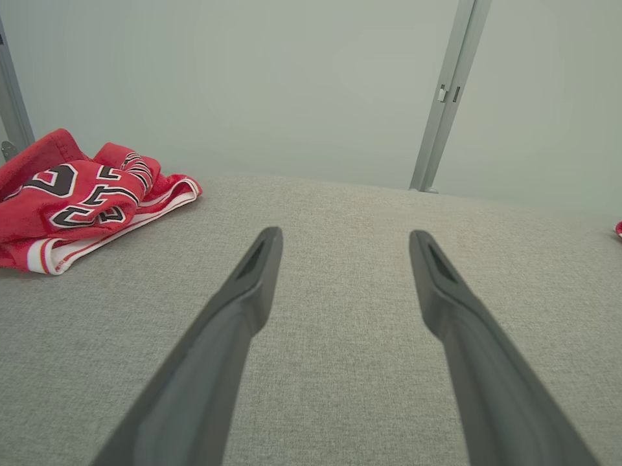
**Question:** What depth does the camera see the spot at (478, 330) at?
**Answer:** Somewhere near 6.6 centimeters.

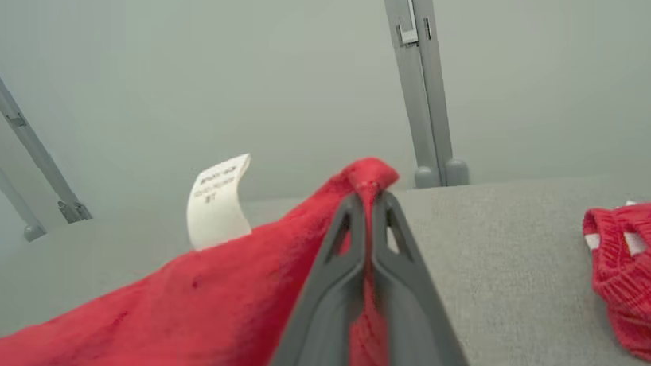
**Question:** What depth does the camera see the spot at (642, 16) at?
**Answer:** Somewhere near 49.6 centimeters.

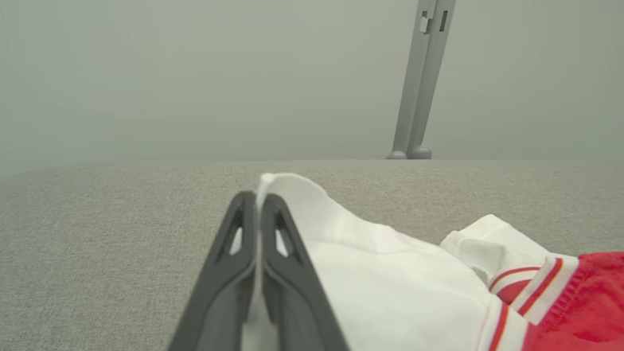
**Question:** What depth does the camera see the spot at (434, 184) at?
**Answer:** Somewhere near 42.2 centimeters.

